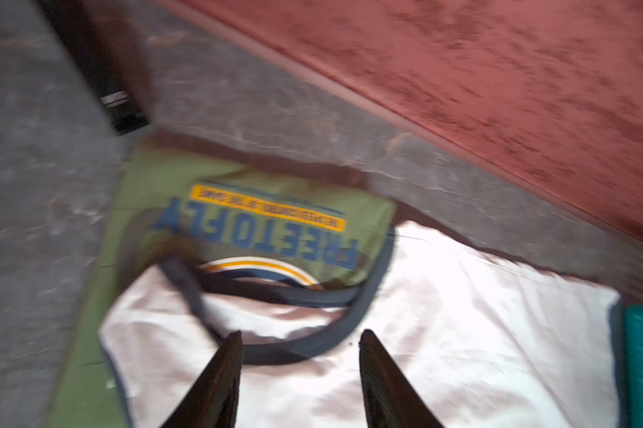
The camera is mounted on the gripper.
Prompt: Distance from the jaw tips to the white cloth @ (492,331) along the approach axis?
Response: 15.6 centimetres

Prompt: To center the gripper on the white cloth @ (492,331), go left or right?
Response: right

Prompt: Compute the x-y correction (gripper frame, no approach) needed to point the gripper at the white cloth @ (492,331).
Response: right 24.9 centimetres / down 19.9 centimetres

